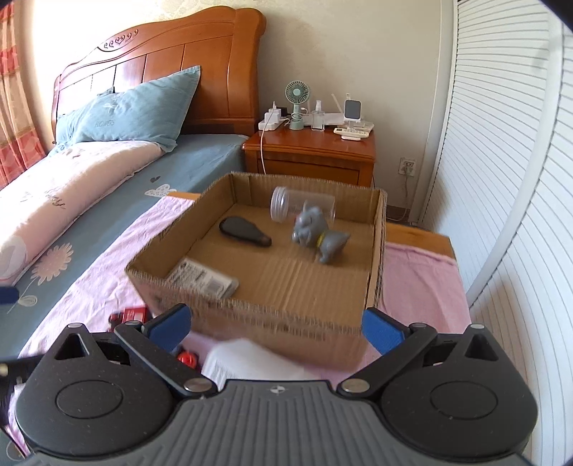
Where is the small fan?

The small fan is on the wooden nightstand beside the bed.

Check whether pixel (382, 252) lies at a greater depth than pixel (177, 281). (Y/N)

N

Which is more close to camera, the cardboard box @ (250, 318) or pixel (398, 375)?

Between the cardboard box @ (250, 318) and pixel (398, 375), the one that comes first in depth is pixel (398, 375).

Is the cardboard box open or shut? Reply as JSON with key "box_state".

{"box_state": "open"}

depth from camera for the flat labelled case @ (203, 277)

Measured from the camera, the flat labelled case @ (203, 277) is 30.9 centimetres away.

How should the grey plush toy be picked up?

Grip its soft body gently from above.

